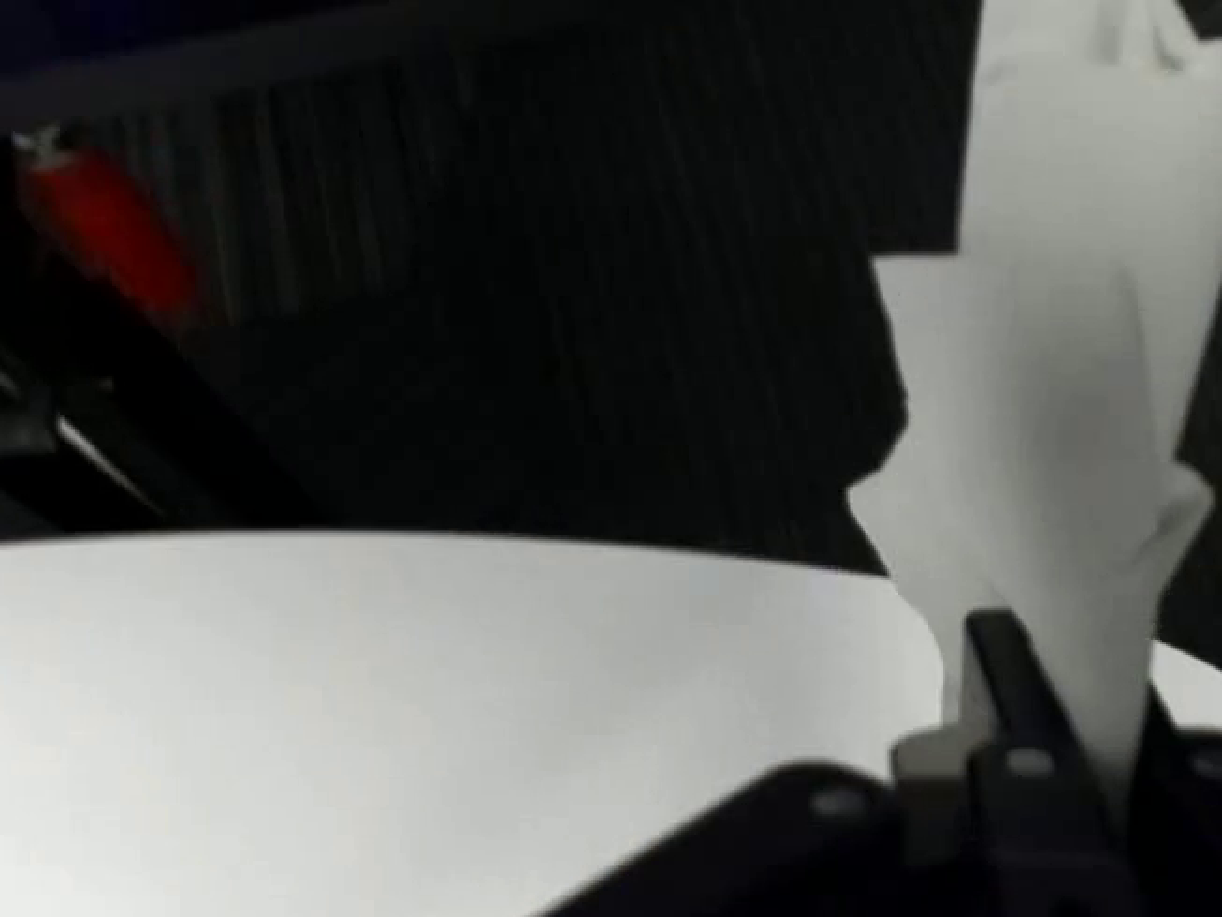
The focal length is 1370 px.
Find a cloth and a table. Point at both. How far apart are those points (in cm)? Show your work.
Cloth: pixel (1050, 382), depth ≈ 16.0 cm
Table: pixel (145, 775), depth ≈ 36.6 cm
Difference across the image ≈ 21.7 cm
Depth difference = 36.6 - 16.0 = 20.6 cm
Straight-line distance = √(difference across the image² + depth difference²) = √(21.7² + 20.6²) = 29.9 cm
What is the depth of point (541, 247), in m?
1.432
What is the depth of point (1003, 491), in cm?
16.1
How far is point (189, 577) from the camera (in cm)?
38.4
